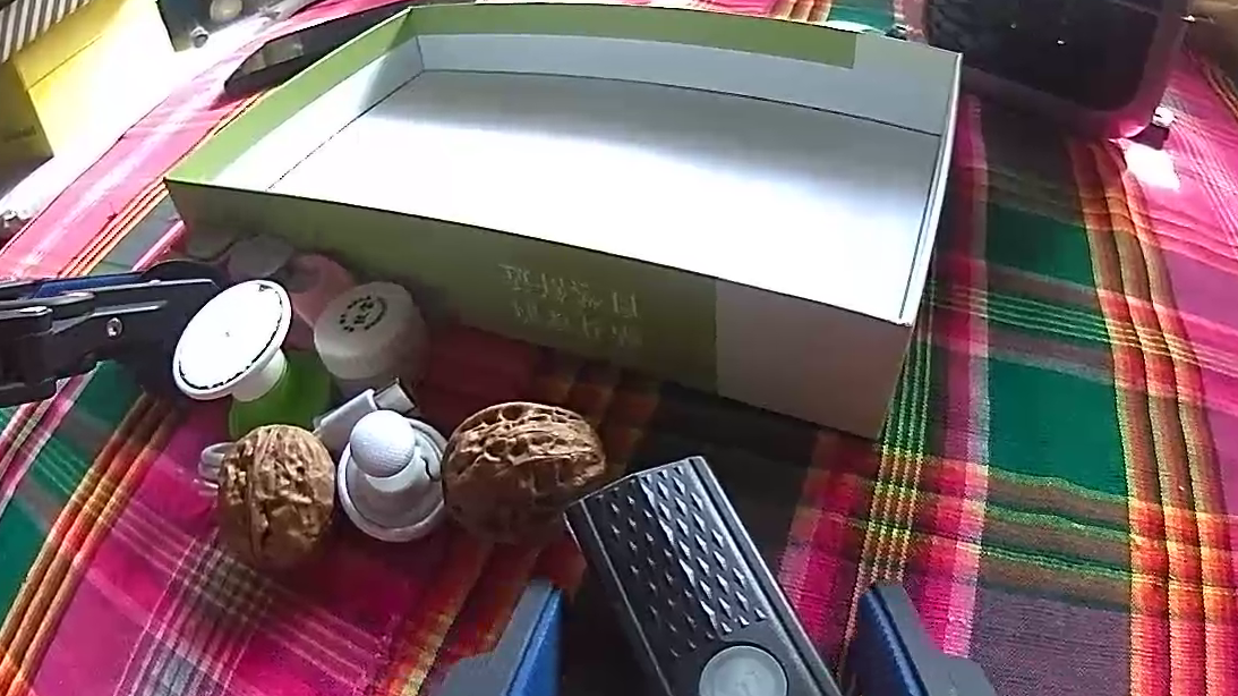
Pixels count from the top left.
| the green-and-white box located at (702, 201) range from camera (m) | 0.205 |
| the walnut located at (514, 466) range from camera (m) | 0.117 |
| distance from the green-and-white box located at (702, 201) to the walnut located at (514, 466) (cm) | 11.9 |
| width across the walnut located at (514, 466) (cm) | 3.0 |
